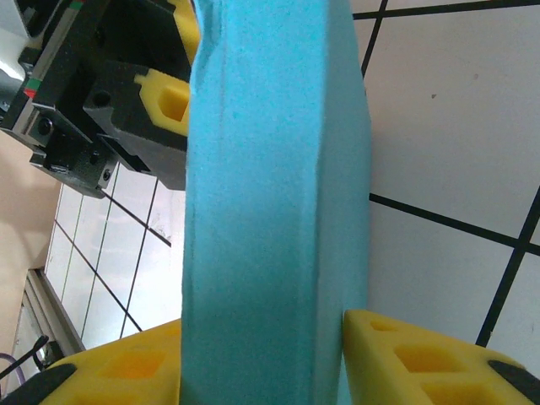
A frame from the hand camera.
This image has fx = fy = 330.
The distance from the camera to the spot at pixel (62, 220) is 54.0 cm.
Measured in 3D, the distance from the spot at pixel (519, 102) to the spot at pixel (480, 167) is 3.0 cm.
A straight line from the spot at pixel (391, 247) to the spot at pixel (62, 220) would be 54.4 cm long.
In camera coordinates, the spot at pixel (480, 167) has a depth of 14.8 cm.
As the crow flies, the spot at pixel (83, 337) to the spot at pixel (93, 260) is 10.5 cm.
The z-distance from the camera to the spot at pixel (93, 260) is 43.9 cm.
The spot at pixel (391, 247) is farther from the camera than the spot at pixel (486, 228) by 2.8 cm.
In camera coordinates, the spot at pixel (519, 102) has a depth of 14.1 cm.
